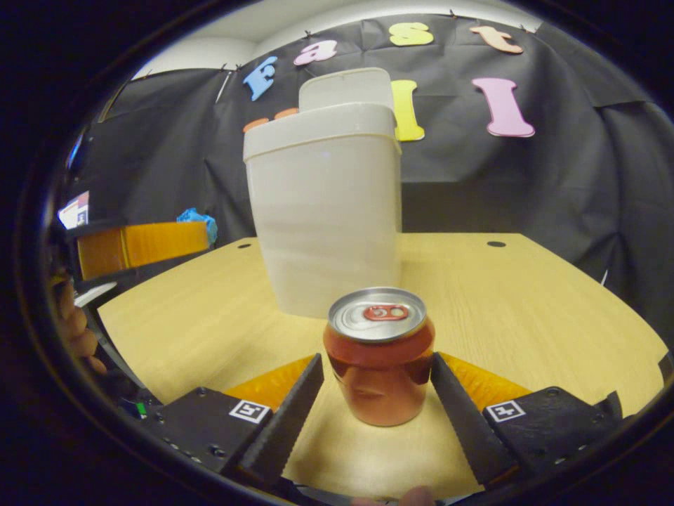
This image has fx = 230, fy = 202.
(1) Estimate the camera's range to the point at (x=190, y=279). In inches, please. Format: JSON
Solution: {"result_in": 22}
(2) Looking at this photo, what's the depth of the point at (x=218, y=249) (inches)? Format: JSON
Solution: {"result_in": 35}
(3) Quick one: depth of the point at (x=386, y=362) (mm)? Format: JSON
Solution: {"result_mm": 96}
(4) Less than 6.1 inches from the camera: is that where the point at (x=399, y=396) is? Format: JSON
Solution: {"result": true}
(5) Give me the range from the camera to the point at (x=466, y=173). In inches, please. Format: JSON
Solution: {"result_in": 23}
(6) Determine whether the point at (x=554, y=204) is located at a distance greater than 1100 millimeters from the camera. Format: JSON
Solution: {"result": false}
